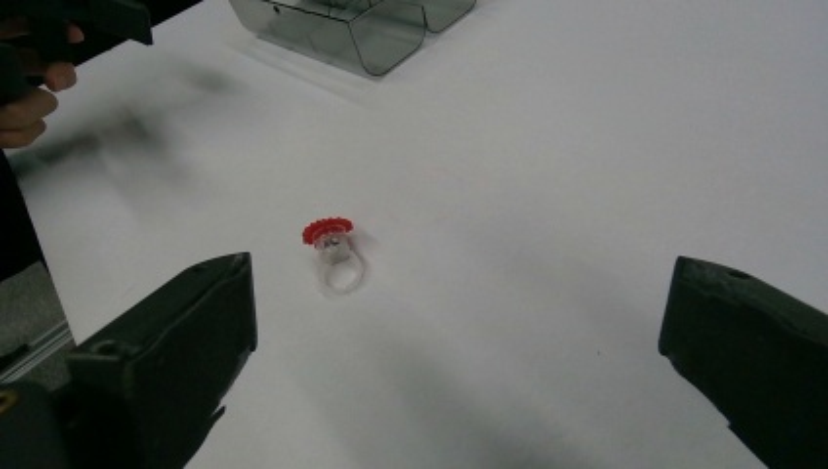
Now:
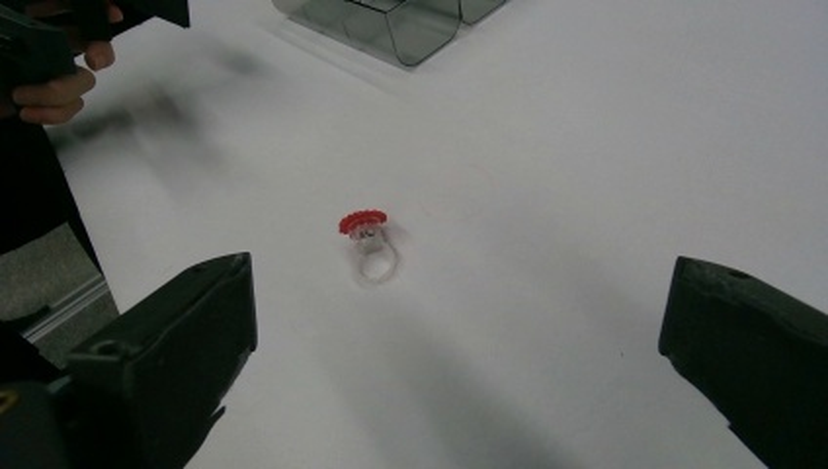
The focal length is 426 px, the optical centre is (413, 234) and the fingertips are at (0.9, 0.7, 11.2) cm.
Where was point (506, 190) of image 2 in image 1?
[477, 193]
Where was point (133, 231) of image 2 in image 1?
[95, 254]
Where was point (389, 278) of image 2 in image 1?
[356, 287]
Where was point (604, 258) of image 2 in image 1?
[589, 259]
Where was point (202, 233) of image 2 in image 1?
[166, 252]
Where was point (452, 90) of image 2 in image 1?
[419, 98]
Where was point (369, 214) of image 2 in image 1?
[333, 222]
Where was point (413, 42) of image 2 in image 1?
[379, 52]
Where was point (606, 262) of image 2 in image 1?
[591, 263]
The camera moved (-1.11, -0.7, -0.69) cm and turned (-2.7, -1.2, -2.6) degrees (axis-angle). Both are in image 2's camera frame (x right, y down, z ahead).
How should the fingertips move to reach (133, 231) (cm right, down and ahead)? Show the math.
In image 1: (95, 254)
Lens distortion: small, but the shift is too small to rely on once the turn is undone
Depth ≈ 26.3 cm
Right of the camera = (x − centre x) × depth / focal length = (133 − 413) × 26.3 / 426 = -17.3 cm
Down from the camera = (y − centre y) × depth / focal length = (231 − 234) × 26.3 / 426 = -0.2 cm
Offset = (right, down, depth) − fingertips = (-17.3, -0.2, 26.3) − (0.9, 0.7, 11.2) = (-18.2, -0.9, 15.1) cm
Would closing now pinch that exact spot? no
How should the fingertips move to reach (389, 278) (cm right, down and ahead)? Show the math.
In image 1: (356, 287)
Lens distortion: small
Without the rotation = (356, 287) rotated by (2.7, 1.2, 2.6) degrees = (363, 264)
Disparity in x = 363 − 389 = -26 px
Pixels from centre = 363 − 413 = -50 px
Depth = (focal length × move right − pixels from centre × move ahead) / disparity = (426 × (-1.11) − (-50) × (-0.69)) / (-26) = (-472.86 − 34.5) / (-26) = -507.36 / (-26) = 19.5 cm
Right of the camera = (x − centre x) × depth / focal length = (389 − 413) × 19.5 / 426 = -1.1 cm
Down from the camera = (y − centre y) × depth / focal length = (278 − 234) × 19.5 / 426 = 2.0 cm
Offset = (right, down, depth) − fingertips = (-1.1, 2.0, 19.5) − (0.9, 0.7, 11.2) = (-2.0, 1.3, 8.3) cm
Would closing now pinch that exact spot? no
